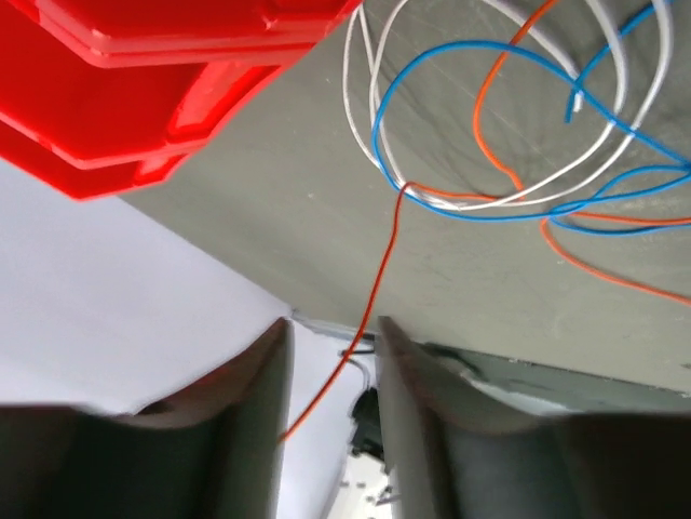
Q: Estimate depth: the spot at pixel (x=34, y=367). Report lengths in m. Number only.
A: 0.60
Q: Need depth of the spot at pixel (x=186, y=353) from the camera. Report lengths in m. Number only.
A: 0.72
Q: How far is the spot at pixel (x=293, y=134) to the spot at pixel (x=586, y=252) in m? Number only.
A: 0.17
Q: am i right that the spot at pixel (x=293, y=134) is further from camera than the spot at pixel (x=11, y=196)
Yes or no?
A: No.
